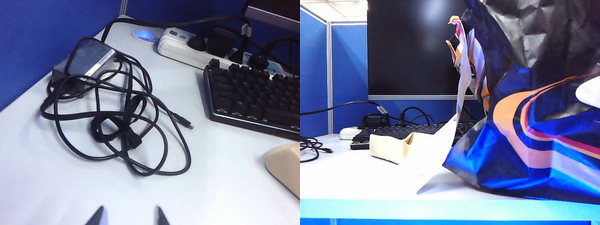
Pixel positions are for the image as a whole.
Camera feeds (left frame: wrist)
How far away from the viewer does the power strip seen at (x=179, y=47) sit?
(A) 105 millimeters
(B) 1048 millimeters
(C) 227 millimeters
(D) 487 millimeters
D
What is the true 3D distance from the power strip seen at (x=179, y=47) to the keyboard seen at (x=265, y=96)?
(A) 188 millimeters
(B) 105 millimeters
A
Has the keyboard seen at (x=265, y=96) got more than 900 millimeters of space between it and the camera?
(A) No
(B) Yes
A
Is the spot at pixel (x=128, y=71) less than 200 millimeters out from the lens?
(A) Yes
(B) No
B
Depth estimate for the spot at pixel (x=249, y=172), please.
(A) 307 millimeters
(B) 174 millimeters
A
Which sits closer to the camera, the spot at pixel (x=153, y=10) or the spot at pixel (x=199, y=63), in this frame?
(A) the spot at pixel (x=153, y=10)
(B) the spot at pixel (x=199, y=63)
B
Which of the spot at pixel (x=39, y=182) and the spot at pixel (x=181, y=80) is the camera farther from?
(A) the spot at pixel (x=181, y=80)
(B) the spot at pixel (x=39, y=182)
A
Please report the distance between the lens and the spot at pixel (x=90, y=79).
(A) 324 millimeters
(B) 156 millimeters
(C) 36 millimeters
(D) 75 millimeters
A
